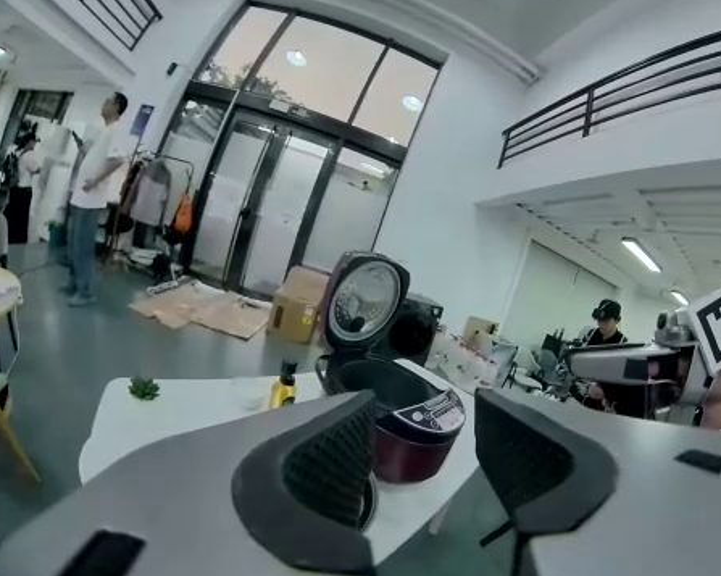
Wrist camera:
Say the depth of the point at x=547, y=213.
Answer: 2.82 metres
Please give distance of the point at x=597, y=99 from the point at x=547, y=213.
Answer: 1.84 metres
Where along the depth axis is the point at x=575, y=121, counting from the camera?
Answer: 1.59 metres
